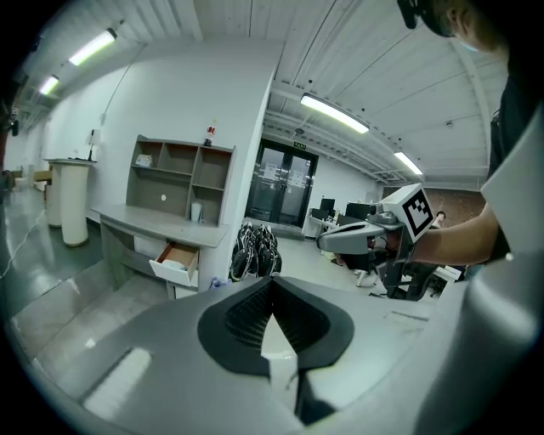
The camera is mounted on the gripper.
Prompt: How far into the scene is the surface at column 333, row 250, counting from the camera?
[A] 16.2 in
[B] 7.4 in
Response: B

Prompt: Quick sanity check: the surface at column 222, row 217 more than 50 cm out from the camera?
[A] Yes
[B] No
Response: A

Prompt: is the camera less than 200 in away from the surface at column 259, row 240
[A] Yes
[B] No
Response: A

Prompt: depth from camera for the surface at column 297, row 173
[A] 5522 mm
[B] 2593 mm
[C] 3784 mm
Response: C

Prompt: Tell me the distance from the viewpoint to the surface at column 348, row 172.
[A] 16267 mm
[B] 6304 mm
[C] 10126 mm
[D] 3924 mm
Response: D

